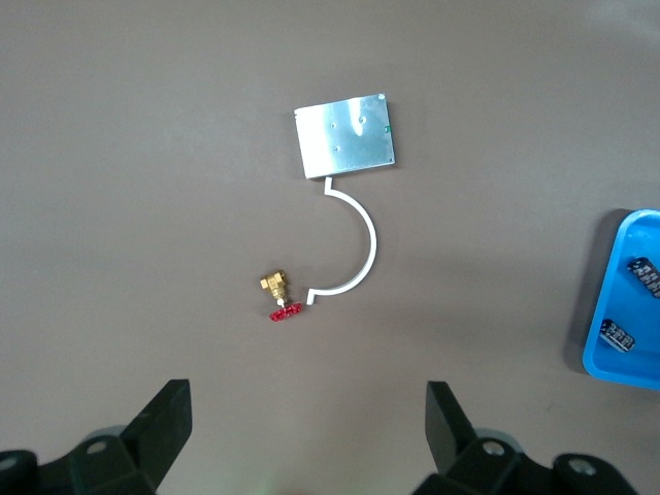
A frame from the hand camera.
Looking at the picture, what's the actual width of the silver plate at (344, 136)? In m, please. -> 0.129 m.
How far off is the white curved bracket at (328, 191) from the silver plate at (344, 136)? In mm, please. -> 83 mm.
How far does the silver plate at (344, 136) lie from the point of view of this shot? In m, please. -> 0.569 m.
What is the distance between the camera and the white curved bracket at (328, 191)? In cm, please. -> 59.8 cm.
